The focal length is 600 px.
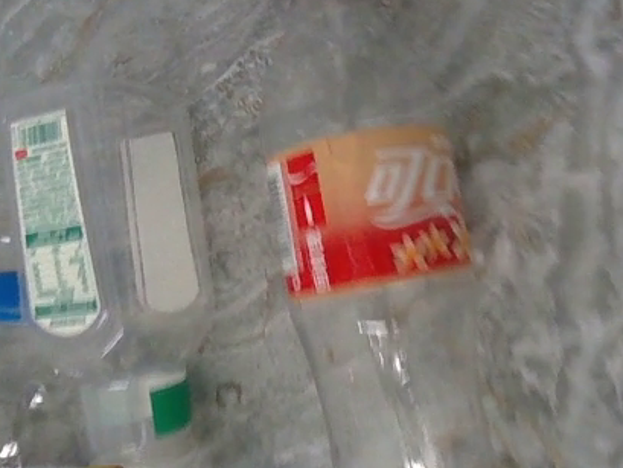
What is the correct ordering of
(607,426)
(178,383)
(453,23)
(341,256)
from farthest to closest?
(178,383) → (453,23) → (607,426) → (341,256)

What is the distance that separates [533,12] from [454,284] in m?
0.103

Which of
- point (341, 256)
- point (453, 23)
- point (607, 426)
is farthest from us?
point (453, 23)

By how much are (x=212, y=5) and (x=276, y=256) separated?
0.359 feet

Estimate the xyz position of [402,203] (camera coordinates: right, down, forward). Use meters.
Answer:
(0.026, -0.009, 0.170)

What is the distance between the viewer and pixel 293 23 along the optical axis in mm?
202

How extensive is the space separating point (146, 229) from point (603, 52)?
19.9 cm

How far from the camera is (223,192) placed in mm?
260

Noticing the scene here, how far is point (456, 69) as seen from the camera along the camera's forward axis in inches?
8.59

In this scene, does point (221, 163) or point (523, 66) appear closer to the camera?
point (523, 66)

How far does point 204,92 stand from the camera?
10.38 inches

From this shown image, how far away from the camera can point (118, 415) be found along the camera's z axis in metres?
0.235

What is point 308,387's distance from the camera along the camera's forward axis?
24.5 centimetres

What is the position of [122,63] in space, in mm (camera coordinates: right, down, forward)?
(-84, -76, 281)

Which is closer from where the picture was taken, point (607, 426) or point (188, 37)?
point (607, 426)

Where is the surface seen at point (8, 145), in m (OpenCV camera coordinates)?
(-0.108, -0.031, 0.228)

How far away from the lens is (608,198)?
0.196 metres

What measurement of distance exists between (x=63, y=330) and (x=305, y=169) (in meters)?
0.112

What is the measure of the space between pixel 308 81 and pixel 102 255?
94 mm

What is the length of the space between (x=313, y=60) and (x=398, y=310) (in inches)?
3.27

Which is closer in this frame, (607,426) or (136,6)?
(607,426)

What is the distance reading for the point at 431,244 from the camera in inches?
6.75

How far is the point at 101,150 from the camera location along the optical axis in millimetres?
232
